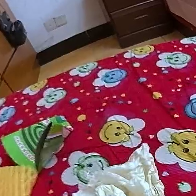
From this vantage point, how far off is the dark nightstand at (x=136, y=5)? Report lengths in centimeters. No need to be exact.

143 cm.

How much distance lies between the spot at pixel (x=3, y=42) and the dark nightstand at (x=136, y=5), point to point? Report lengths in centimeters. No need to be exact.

87 cm.

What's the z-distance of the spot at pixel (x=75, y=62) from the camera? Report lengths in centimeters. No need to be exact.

171 cm.

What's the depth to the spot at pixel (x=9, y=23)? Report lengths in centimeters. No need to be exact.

138 cm.

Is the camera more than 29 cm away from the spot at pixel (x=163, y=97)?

No.

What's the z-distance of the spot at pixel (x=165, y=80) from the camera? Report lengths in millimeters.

211 mm.

